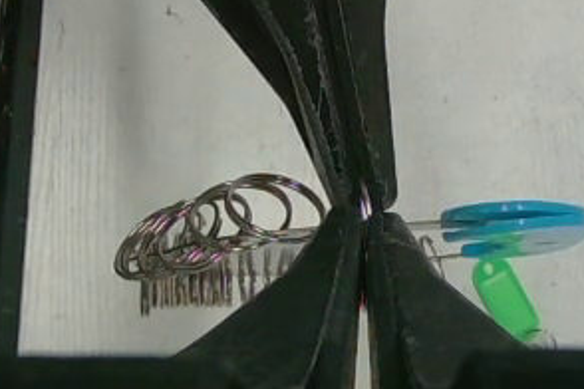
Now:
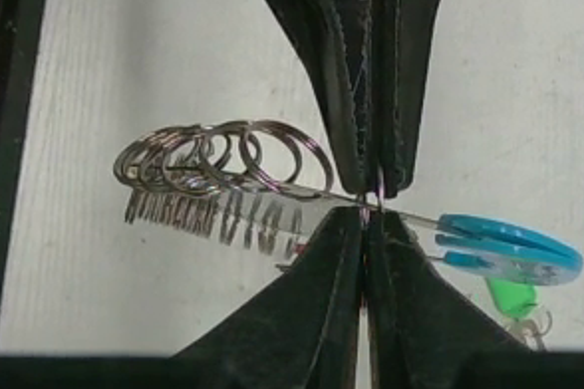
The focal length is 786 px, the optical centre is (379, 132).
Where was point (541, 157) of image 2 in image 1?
[529, 184]
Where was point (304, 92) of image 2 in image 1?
[292, 142]
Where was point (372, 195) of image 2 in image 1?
moved
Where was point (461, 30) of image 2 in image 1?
[439, 69]
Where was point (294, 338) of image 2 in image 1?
on the gripper
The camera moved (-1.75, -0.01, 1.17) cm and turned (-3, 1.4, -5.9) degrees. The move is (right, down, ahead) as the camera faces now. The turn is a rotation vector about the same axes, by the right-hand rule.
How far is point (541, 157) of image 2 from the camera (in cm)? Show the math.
Match in image 1: (529, 184)
Lens distortion: small
Corrected for the turn = (529, 184) rotated by (3, -1.4, 5.9) degrees = (505, 157)
Shift in x = 505 - 541 = -36 px
Pixels from centre = 505 - 379 = 126 px
Depth = (focal length × move right - pixels from centre × move ahead) / shift = (786 × (-1.75) - 126 × 1.17) / (-36) = (-1375.5 - 147.42) / (-36) = -1522.92 / (-36) = 42.3 cm
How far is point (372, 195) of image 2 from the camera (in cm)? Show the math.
Match in image 1: it moved, so can't triangulate
Estimated depth ≈ 16.2 cm
